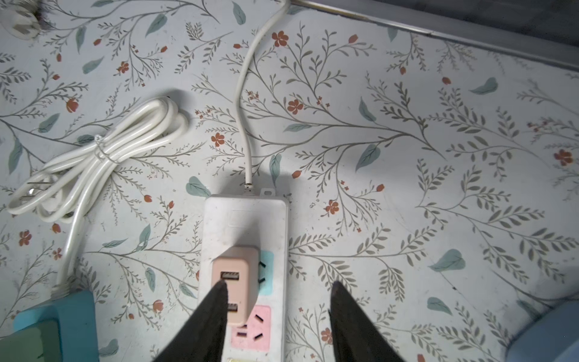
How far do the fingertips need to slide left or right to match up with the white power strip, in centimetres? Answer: Left 3.1 centimetres.
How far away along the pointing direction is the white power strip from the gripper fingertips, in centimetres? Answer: 8.4 centimetres.
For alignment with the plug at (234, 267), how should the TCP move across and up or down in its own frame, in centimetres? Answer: Left 2.8 centimetres; down 2.3 centimetres.
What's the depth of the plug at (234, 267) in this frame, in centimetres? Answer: 13.4 centimetres.
